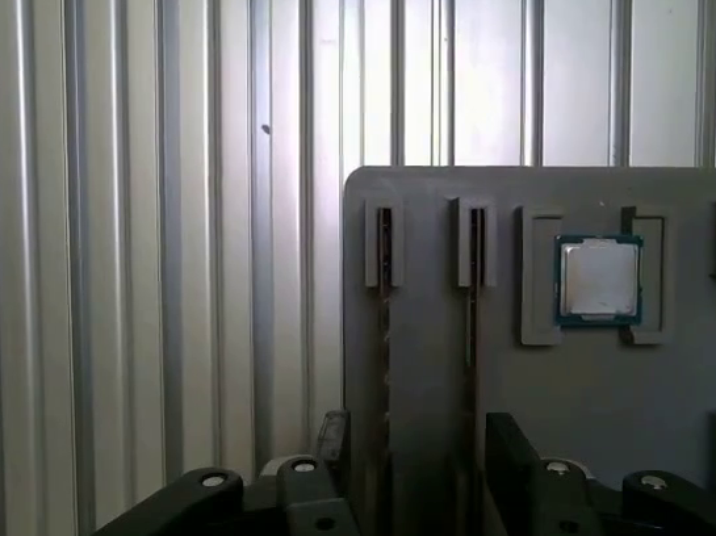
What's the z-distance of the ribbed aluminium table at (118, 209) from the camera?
9.2 inches

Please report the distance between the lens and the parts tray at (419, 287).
8.7 inches

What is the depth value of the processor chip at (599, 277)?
8.2 inches

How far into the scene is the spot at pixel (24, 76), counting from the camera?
9.1 inches

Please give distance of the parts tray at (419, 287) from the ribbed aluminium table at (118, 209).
5.4 inches

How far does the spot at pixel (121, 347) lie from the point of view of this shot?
9.3 inches

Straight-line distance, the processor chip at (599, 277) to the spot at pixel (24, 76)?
10.3 inches

